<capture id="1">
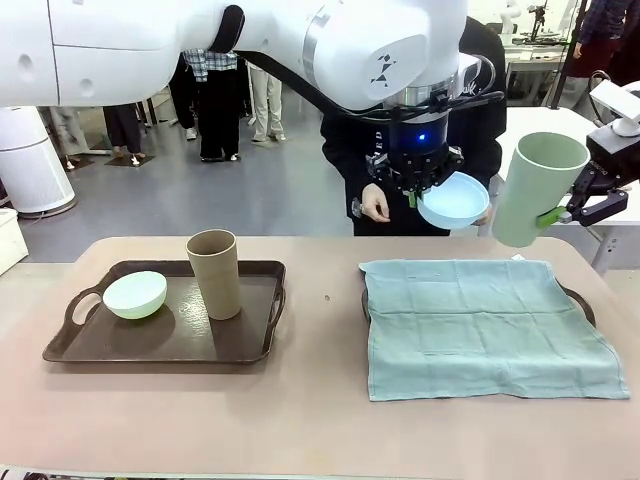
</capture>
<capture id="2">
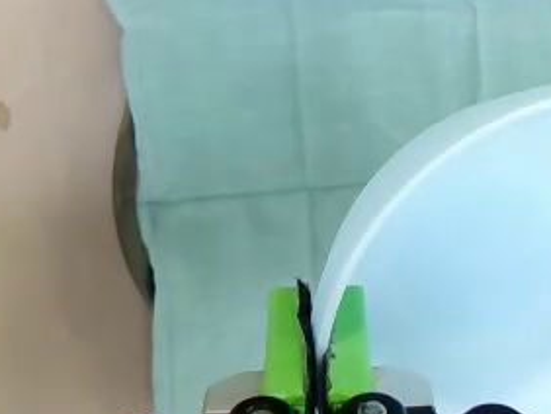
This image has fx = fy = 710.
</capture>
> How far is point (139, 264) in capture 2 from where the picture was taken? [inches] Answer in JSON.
{"value_in": 14.8}
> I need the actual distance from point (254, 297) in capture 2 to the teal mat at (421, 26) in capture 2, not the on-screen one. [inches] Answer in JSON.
{"value_in": 7.1}
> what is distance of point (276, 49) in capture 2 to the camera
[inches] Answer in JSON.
{"value_in": 15.1}
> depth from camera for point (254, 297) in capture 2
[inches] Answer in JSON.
{"value_in": 15.7}
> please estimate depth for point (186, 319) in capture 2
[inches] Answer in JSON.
{"value_in": 15.2}
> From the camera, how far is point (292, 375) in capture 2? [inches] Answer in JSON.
{"value_in": 4.9}
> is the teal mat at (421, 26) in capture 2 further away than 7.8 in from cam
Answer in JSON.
{"value": true}
